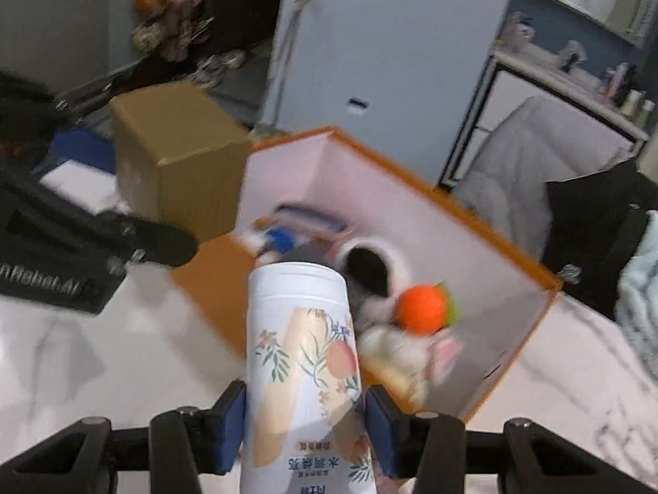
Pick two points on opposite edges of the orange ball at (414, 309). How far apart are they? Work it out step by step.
Actual size ~ 4.3 cm
Edges: (396, 309), (447, 309)
Size in pixels = 447 - 396 = 51 px
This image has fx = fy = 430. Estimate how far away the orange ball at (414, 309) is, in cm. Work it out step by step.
Distance from the camera = focal length * actual size / size in pixels = 430 * 4.3 / 51 = 36.3 cm
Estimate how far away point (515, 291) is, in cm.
38.5
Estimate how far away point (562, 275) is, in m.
0.732
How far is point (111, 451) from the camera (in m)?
0.082
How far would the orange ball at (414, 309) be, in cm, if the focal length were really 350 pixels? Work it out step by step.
Distance from the camera = focal length * actual size / size in pixels = 350 * 4.3 / 51 = 29.5 cm
